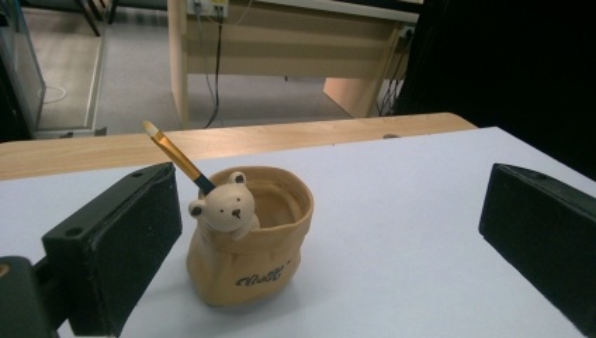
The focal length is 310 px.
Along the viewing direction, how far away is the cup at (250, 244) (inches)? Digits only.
7.2
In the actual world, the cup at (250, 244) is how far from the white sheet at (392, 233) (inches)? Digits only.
7.2
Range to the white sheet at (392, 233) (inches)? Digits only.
12.3
